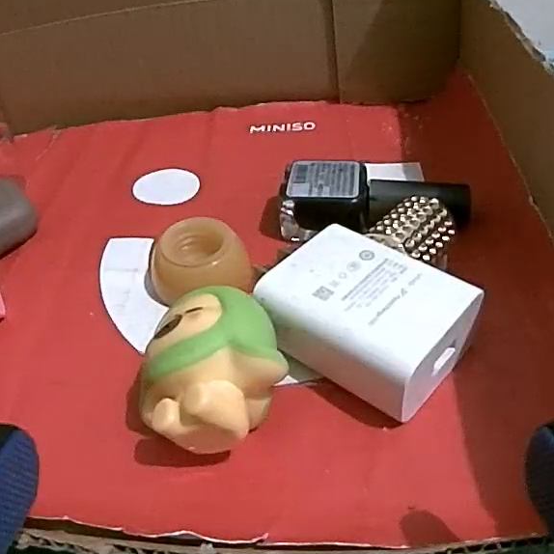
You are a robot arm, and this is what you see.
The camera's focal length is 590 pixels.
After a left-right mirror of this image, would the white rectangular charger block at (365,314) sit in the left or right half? left
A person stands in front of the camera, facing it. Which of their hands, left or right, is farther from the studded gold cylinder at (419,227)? right
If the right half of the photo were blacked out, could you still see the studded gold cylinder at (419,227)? no
